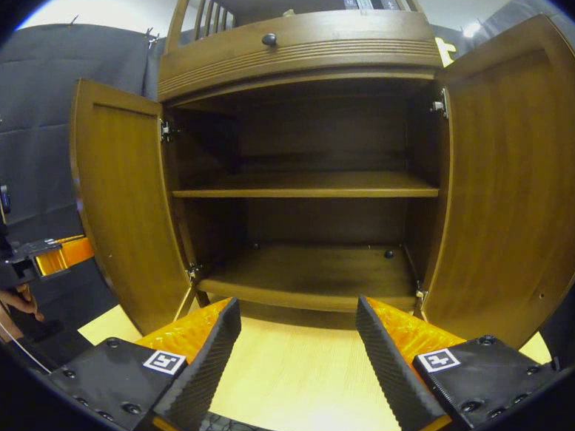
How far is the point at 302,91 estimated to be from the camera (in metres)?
0.439

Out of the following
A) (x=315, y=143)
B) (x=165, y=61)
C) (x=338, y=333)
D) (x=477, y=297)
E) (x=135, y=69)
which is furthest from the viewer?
(x=135, y=69)

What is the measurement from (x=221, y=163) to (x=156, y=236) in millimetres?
337

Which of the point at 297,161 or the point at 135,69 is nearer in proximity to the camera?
the point at 297,161

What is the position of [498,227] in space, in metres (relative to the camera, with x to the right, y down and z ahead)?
(0.226, 0.019, 0.180)

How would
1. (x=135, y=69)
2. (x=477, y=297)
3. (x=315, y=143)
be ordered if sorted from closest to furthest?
(x=477, y=297), (x=315, y=143), (x=135, y=69)

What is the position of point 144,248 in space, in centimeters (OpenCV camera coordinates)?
(-26.8, 7.3, 38.5)

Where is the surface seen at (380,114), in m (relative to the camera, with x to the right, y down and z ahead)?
(0.256, -0.315, 0.563)

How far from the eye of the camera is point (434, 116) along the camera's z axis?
0.325 m

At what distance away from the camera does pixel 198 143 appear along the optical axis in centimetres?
55.7

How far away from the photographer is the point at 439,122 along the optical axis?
0.997 feet

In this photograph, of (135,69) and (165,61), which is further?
(135,69)

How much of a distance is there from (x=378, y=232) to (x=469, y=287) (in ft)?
1.608

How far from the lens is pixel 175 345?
8.7 cm

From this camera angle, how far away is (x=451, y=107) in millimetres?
250

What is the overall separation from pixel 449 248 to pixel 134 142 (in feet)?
1.881

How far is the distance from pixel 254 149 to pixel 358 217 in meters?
0.411

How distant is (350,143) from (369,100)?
15.4cm

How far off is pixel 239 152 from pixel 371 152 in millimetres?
413

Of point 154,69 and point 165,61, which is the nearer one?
point 165,61

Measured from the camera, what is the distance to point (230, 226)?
75.7 centimetres

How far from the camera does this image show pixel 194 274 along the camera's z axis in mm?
557

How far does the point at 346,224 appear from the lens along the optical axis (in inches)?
29.38
